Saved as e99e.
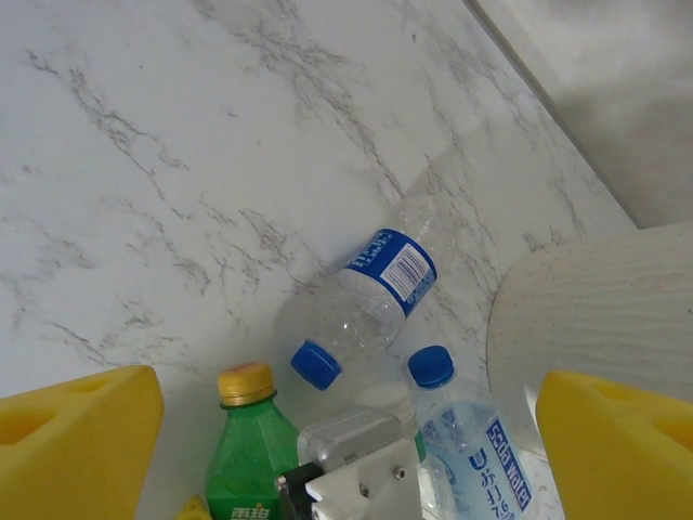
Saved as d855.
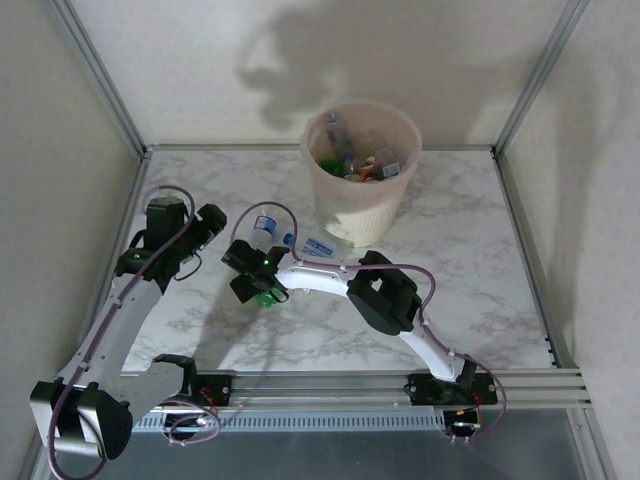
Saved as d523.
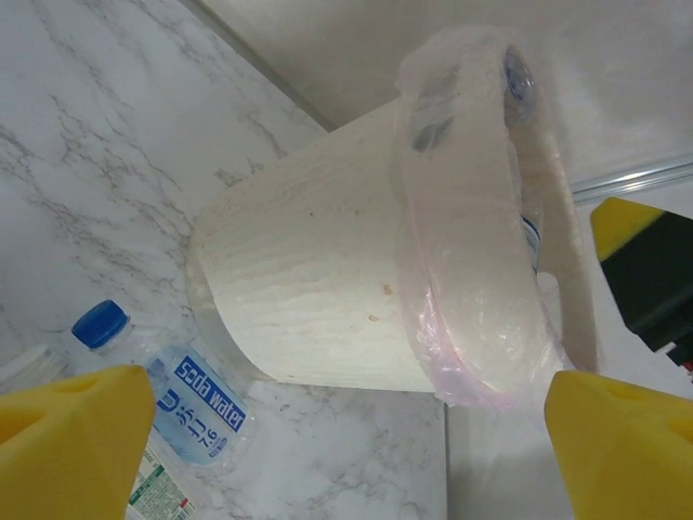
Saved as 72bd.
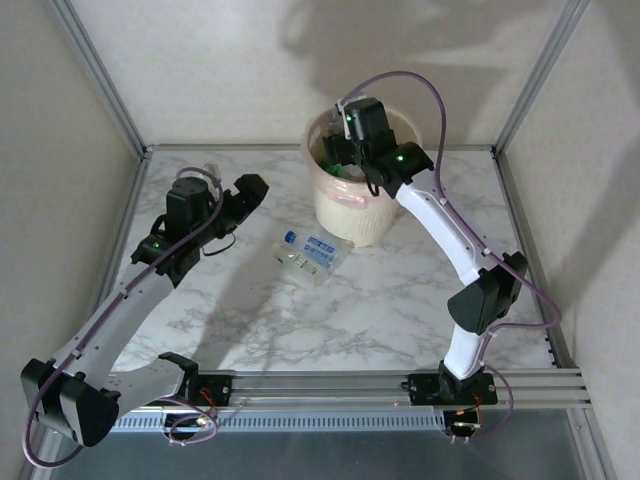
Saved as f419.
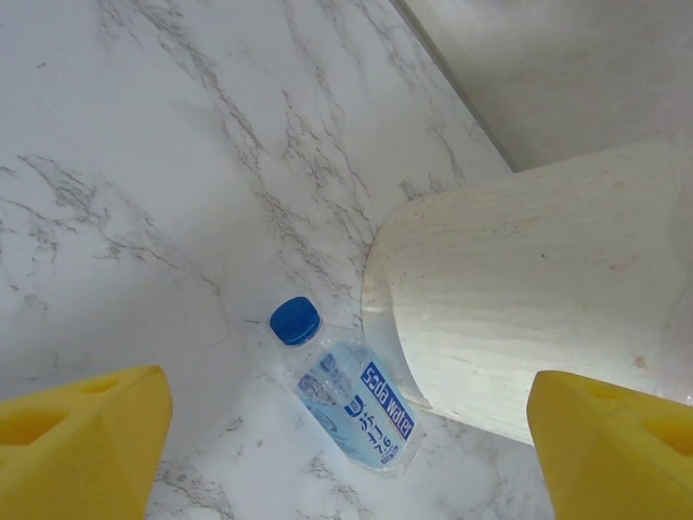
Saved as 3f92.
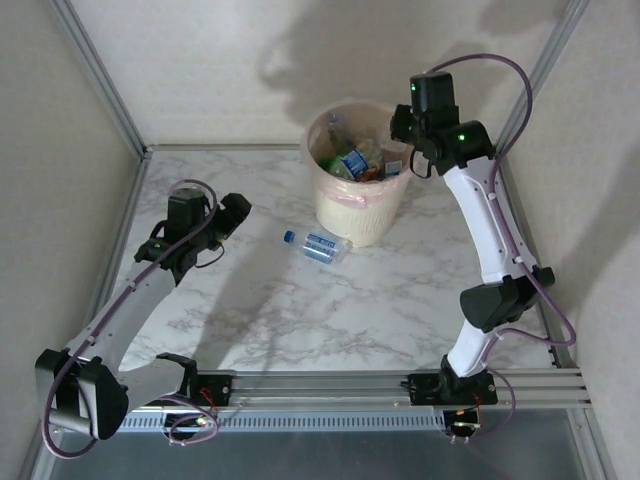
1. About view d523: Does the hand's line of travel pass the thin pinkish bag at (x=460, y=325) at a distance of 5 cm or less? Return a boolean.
False
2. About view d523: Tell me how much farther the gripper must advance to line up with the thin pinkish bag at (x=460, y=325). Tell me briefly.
About 11.5 cm, forward only.
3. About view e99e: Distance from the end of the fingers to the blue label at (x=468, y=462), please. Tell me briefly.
24.7 cm.
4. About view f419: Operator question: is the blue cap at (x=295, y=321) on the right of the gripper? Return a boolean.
False
